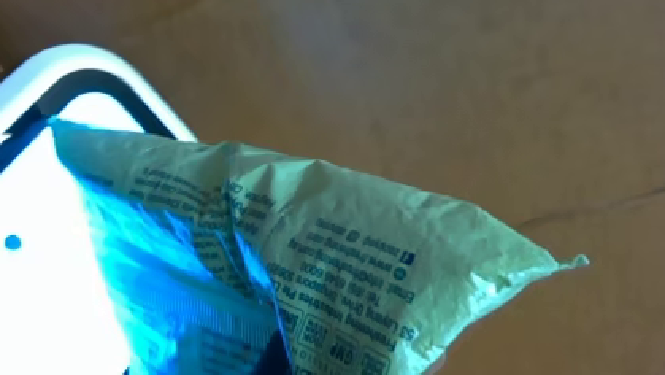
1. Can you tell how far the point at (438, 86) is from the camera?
about 0.201 m
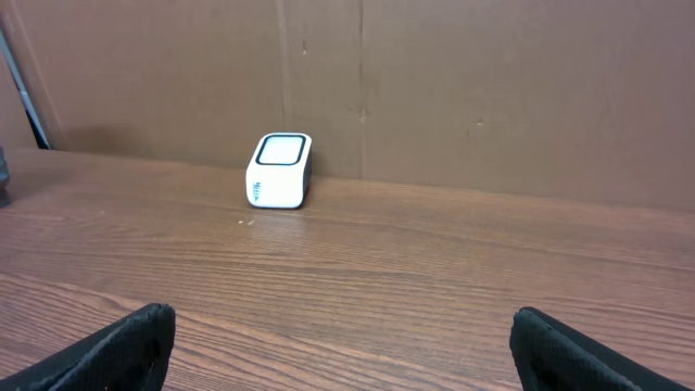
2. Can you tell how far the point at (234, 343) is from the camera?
about 0.316 m
